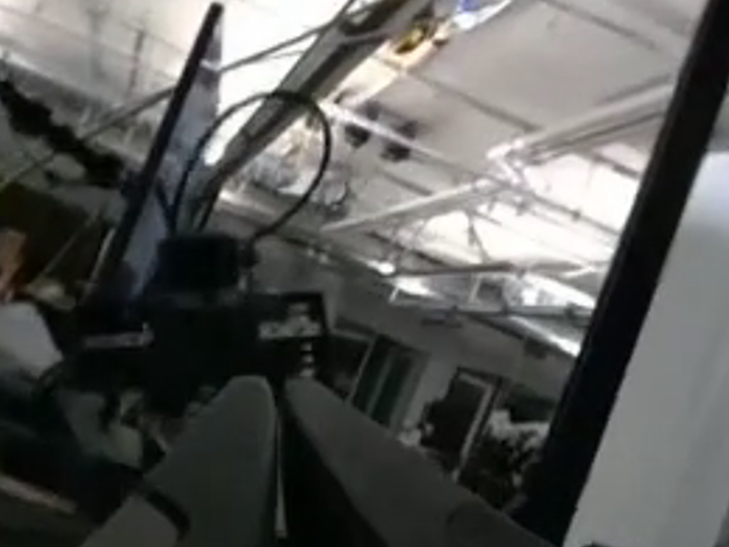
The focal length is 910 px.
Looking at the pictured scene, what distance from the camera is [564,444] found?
0.96 m

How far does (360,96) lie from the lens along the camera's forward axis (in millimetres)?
4946

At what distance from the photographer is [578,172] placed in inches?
196.78

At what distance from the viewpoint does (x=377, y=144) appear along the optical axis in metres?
4.97

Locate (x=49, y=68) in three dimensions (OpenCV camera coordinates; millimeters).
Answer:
(-1621, -1058, 4467)

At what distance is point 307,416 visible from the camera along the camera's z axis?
0.09 metres

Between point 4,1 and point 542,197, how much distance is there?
9.734 ft

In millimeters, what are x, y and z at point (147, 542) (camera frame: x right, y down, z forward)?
(-16, 20, 64)

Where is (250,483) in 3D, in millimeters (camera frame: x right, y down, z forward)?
(-10, 18, 76)

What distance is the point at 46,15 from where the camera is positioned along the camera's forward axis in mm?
4428

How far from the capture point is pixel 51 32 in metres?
4.45

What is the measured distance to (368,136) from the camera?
4.97 metres

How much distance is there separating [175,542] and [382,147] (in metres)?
4.96

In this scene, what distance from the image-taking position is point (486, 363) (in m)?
5.03

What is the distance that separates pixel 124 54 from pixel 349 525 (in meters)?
4.79
